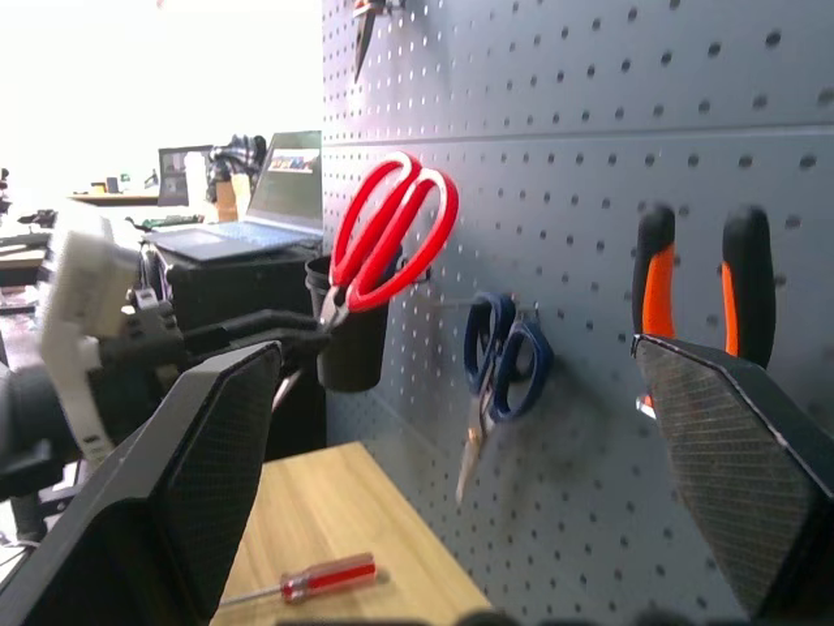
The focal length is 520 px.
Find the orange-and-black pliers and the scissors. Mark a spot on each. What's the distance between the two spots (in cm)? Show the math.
Orange-and-black pliers: pixel (653, 254), depth ~ 20.5 cm
Scissors: pixel (360, 261), depth ~ 28.4 cm
Difference in the image plane ~ 12.5 cm
Depth difference = 28.4 - 20.5 = 7.9 cm
Distance = sqrt(difference in the image plane**2 + depth difference**2) = sqrt(12.5**2 + 7.9**2) = 14.8 cm
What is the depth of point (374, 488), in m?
0.599
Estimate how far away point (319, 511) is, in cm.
55.4
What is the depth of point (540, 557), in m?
0.367
